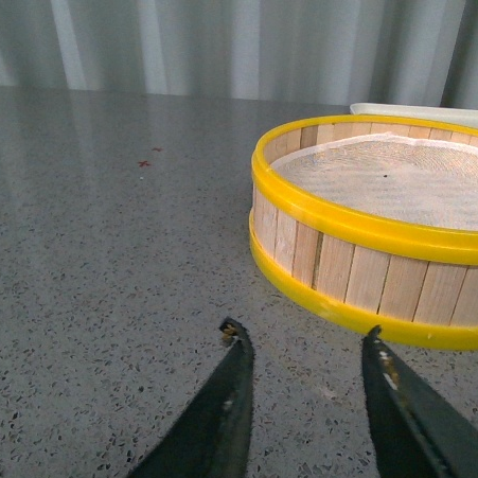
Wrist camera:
what's the forward distance to the yellow-rimmed wooden steamer basket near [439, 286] from the fingertips along the approach axis
Report lengths in meters. A rough figure will do.
Answer:
0.09 m
What is the lateral distance, with direction, from the gripper tips to the yellow-rimmed wooden steamer basket? Report lengths in meters. A rough figure will do.
Answer:
right: 0.07 m
